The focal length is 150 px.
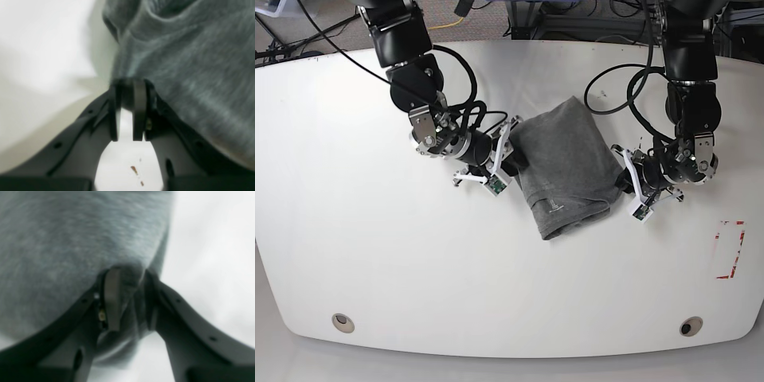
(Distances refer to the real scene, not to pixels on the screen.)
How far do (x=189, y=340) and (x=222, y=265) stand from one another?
0.280 feet

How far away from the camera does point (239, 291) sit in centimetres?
11.2

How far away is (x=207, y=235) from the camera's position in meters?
0.120

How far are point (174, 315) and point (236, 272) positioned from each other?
0.081 metres

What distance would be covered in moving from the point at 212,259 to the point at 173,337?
8.0cm

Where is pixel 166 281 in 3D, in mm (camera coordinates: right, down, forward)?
(33, -5, 122)

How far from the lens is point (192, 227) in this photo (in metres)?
0.122

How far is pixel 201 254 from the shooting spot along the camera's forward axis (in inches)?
4.69

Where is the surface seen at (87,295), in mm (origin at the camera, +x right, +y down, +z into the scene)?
(-24, 6, 89)

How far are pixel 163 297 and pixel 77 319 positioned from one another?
0.047 metres

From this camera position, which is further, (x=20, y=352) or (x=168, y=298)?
(x=168, y=298)

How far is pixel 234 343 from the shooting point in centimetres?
5.2

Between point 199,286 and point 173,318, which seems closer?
point 173,318

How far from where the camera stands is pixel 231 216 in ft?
0.388

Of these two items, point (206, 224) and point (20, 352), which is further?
point (206, 224)

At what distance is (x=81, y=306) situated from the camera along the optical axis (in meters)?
0.080

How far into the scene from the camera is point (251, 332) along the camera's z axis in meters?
0.108

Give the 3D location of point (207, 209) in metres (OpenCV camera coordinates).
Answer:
(0.069, -0.066, 0.122)

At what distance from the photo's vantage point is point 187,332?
6.1cm

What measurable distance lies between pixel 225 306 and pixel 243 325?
1.9 cm

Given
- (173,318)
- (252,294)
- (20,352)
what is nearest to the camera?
(20,352)

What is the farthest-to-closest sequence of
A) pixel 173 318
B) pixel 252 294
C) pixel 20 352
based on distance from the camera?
pixel 252 294
pixel 173 318
pixel 20 352
